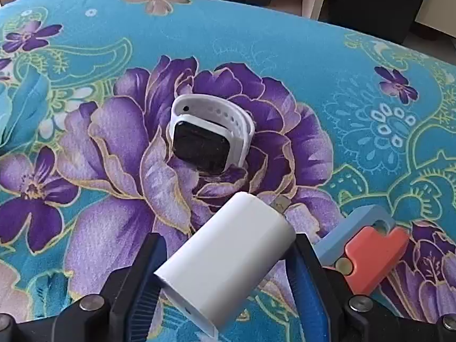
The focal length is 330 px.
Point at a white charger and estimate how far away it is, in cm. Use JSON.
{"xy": [212, 275], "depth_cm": 9.1}
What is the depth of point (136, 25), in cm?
29.7
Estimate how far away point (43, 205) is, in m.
0.18
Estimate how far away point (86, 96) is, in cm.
23.6
